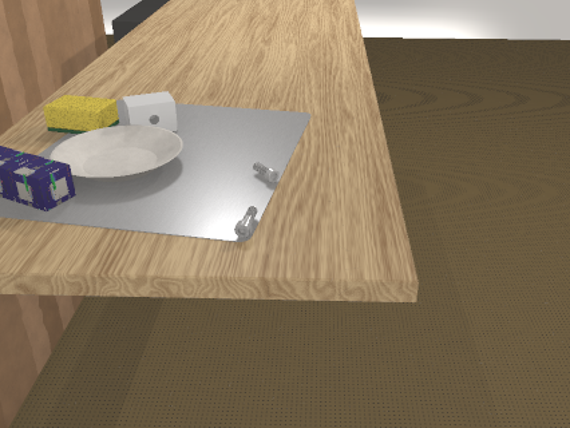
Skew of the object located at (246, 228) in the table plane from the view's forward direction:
12 deg
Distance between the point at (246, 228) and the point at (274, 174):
14.5 centimeters
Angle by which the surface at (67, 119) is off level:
90 deg
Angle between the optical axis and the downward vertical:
60 deg
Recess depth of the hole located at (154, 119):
2.6 centimeters
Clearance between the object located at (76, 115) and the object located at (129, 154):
2.9 centimeters
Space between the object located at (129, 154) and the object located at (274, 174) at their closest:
10.2 centimeters
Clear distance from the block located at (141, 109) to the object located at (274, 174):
20.0 centimeters
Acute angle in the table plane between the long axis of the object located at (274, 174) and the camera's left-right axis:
53 deg
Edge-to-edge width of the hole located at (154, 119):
1.6 centimeters
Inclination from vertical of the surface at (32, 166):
90 deg
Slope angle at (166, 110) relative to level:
90 deg
